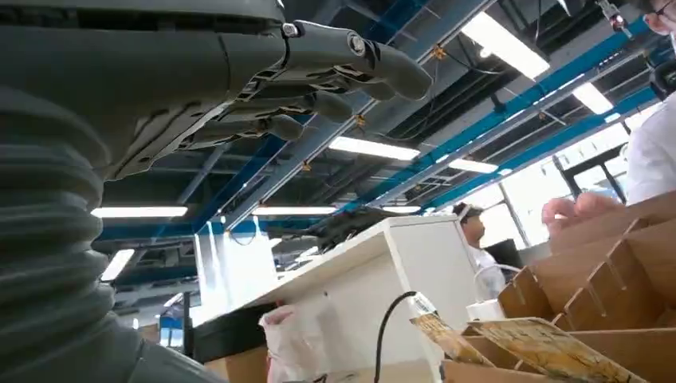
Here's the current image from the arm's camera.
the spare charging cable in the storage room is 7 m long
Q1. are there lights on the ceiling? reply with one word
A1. yes

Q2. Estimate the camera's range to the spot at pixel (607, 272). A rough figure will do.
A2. 214 mm

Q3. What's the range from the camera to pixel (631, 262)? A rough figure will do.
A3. 219 mm

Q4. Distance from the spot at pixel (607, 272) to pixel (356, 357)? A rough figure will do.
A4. 802 mm

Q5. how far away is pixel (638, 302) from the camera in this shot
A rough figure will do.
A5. 213 mm

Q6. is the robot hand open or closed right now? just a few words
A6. open, fingers extended

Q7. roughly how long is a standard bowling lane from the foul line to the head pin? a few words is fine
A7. about 60 feet

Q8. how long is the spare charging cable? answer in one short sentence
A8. the spare charging cable is 7 m long.

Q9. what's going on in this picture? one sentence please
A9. a grey robot hand reaches out in a bright workshop-like room with a white piece of furniture, cardboard dividers and a couple of people nearby.

